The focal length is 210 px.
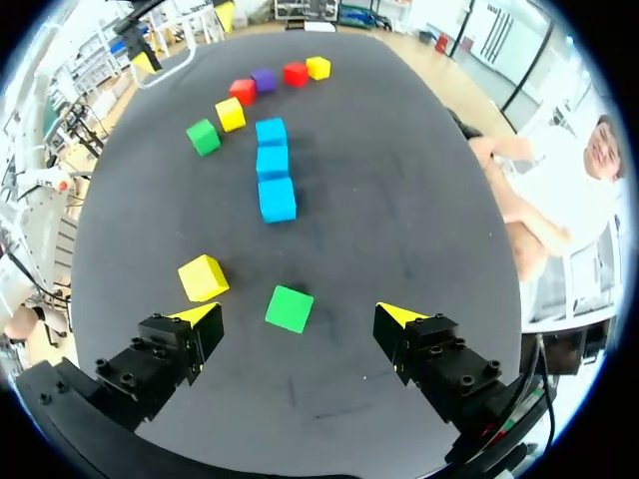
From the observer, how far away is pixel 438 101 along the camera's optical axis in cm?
29.7

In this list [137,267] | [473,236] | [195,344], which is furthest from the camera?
[473,236]

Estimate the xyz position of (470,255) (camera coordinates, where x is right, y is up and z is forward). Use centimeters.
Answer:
(20.0, -2.9, 19.7)

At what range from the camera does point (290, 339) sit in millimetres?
168

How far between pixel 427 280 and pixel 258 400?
204 mm

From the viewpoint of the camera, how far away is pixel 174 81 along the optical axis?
0.990ft

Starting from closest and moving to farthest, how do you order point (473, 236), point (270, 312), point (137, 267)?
point (270, 312) → point (137, 267) → point (473, 236)

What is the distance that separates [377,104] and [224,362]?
38.9 cm

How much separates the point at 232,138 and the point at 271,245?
0.500ft

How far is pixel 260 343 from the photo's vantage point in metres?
0.17

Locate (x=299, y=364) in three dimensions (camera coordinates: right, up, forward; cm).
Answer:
(-0.6, -11.7, 16.0)

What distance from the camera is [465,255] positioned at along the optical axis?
19.7 cm

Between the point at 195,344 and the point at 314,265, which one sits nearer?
the point at 195,344

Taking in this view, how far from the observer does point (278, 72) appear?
0.976ft

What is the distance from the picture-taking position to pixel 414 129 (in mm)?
258

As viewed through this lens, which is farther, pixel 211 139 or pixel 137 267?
pixel 211 139

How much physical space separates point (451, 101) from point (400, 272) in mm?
2532

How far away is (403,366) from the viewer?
67 mm

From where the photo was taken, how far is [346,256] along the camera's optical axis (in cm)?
19.4

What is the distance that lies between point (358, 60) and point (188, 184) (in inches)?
16.31

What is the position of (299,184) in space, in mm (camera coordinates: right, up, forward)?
(-7, 50, 218)
